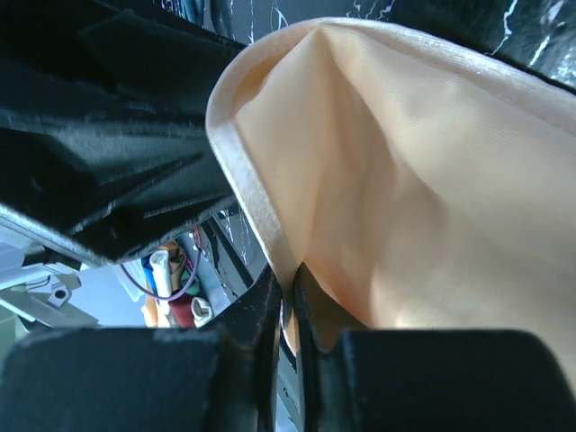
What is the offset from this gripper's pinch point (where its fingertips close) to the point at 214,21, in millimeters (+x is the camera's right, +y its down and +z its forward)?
(-47, -146, 73)

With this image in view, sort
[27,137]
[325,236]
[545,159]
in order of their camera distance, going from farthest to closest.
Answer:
[325,236], [27,137], [545,159]

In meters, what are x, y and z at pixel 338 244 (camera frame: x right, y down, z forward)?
(0.018, 0.010, 0.138)

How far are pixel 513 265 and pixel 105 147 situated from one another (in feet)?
0.378

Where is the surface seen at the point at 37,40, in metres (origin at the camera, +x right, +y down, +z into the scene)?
(-0.081, -0.057, 0.111)

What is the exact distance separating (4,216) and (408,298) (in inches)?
5.12

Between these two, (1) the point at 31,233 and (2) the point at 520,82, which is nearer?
(2) the point at 520,82

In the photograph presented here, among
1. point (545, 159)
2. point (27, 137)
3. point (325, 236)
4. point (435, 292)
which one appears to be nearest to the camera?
point (545, 159)

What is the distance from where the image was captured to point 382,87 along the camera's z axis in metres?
0.095

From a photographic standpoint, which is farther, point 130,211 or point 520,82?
point 130,211

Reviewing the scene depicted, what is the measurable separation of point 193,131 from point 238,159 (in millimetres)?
15

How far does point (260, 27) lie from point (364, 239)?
0.119 meters

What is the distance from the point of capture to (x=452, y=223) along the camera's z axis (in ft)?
0.329

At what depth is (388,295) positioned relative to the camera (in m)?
0.134

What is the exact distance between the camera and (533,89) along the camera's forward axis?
0.074m

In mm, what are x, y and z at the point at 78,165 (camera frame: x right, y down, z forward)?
(-65, -17, 106)

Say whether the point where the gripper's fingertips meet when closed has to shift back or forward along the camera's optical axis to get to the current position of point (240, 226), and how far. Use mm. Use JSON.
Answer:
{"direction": "forward", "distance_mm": 192}

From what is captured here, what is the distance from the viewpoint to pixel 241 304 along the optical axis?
9.4 centimetres

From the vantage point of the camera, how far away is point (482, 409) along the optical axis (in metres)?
0.030

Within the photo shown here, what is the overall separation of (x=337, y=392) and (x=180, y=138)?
8.7 centimetres

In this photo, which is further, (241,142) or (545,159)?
(241,142)

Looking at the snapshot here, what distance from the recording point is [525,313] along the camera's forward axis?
3.57 inches

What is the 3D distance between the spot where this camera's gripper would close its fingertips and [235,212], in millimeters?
202

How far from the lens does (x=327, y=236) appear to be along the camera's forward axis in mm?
138

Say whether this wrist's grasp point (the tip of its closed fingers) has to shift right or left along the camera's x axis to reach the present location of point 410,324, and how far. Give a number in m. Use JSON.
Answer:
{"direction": "right", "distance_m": 0.046}

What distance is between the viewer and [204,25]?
0.784 ft
